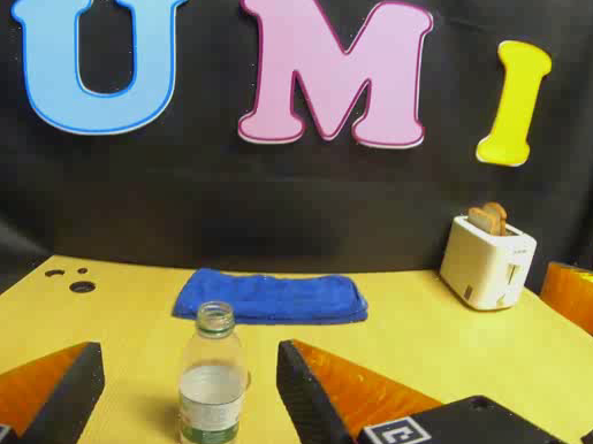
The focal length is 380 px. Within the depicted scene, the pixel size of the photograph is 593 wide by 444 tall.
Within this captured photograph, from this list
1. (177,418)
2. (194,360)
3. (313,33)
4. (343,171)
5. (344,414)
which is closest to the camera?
(344,414)

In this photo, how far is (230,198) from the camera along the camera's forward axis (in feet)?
1.83

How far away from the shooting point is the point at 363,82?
0.50m

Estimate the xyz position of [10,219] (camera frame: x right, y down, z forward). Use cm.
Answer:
(-50.1, 1.0, 50.5)

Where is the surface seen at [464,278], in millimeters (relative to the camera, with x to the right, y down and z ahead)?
(305, 119, 595)

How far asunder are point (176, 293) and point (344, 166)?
0.35 meters

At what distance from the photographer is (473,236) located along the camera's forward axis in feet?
1.87

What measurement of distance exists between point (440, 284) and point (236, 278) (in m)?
0.38

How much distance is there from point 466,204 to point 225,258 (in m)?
0.47

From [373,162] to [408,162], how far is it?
0.06 m

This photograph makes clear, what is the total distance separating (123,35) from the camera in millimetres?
408

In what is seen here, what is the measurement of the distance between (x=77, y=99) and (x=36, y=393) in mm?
498

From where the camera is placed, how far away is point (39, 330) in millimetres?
399

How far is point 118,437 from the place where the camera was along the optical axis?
0.28m

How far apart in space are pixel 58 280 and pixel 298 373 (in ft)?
1.86

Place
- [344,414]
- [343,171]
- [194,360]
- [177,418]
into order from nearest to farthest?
[344,414], [194,360], [177,418], [343,171]

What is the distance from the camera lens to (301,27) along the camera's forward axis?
1.481 feet

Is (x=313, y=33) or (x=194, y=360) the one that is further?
(x=313, y=33)

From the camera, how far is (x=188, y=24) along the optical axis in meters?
0.42

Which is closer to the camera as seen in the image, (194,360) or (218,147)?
(194,360)

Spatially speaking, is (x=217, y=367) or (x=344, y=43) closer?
(x=217, y=367)

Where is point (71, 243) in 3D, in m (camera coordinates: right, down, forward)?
(-0.393, 0.054, 0.560)

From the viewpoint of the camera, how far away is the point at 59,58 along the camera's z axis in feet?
1.30
